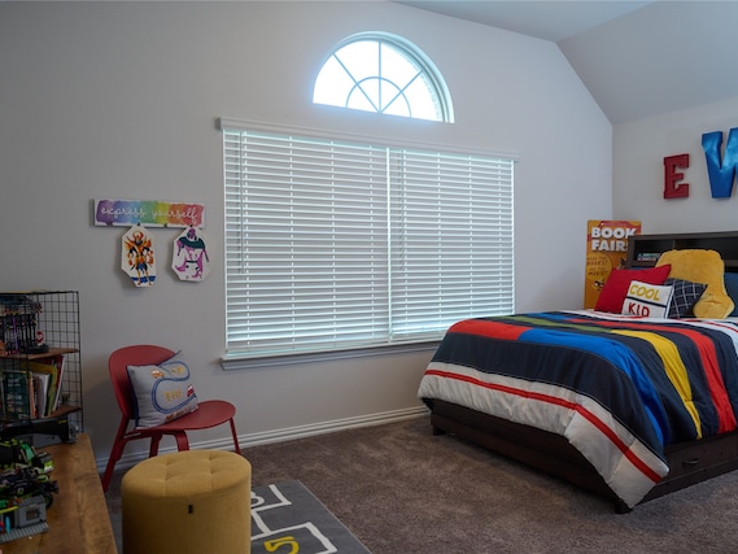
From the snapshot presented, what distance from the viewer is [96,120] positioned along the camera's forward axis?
10.1ft

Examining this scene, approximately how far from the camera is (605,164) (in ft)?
16.6

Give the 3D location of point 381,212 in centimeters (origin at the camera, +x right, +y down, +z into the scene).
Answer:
(9, -45, 395)

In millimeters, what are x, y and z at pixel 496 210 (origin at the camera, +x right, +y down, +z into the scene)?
(991, -515, 4448)

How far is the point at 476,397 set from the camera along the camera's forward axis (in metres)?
3.17

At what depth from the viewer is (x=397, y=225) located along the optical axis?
13.2ft

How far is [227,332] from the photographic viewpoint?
3431 millimetres

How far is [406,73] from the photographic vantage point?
13.7 feet

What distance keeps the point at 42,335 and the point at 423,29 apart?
3128 millimetres

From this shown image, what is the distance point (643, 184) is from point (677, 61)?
1.02m

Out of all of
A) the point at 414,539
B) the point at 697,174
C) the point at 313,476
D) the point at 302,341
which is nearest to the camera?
the point at 414,539

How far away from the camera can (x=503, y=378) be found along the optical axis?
9.91 ft

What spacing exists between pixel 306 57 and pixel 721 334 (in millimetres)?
2886

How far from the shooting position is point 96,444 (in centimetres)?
309

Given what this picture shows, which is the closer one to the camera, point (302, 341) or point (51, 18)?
point (51, 18)

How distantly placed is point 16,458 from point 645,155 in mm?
4843

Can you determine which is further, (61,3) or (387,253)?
(387,253)

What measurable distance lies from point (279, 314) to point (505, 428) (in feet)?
4.94

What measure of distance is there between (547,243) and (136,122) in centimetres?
320

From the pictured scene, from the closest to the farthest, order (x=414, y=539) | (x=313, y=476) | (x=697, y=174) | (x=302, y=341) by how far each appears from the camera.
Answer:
(x=414, y=539) → (x=313, y=476) → (x=302, y=341) → (x=697, y=174)

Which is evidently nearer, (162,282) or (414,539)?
(414,539)

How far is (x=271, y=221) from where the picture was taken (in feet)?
11.6

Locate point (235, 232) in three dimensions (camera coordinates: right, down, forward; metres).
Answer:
(-0.80, -0.26, 3.44)
